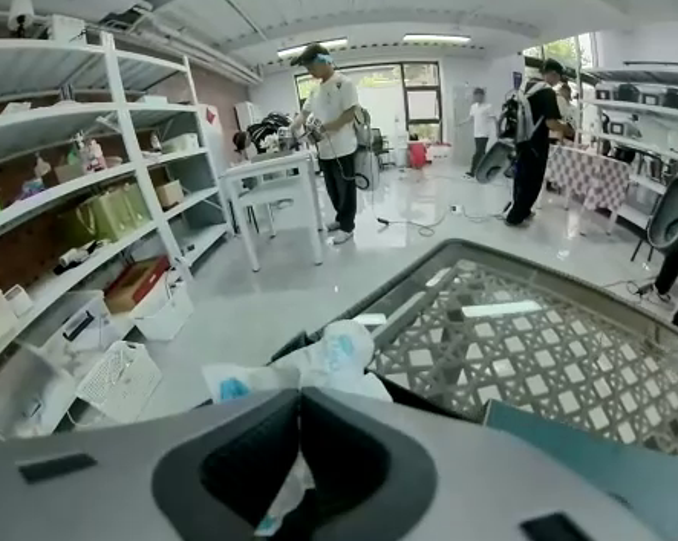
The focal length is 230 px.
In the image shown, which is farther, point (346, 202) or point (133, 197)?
point (346, 202)

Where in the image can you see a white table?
(282,184)

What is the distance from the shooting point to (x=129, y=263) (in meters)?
1.489

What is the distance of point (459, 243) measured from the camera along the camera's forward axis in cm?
43.1

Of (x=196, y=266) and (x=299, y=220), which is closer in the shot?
(x=196, y=266)

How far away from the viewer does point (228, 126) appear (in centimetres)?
372.3

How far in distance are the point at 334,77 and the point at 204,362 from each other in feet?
6.854

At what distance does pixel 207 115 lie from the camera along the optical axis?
197.4 centimetres

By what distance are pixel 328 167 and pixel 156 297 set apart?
1.658m

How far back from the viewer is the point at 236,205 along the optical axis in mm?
1468

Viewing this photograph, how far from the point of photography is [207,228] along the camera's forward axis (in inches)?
90.63

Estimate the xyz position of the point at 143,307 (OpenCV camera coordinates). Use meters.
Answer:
(-1.191, 0.232, 1.100)

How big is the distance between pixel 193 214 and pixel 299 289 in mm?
1815

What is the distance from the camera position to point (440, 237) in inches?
77.81

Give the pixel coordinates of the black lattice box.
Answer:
(565, 343)

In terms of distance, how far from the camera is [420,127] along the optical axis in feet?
16.586

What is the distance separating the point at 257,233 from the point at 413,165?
4.006m

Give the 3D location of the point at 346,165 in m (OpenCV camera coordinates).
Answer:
(0.080, -0.858, 1.823)

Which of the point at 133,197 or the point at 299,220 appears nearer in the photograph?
the point at 133,197
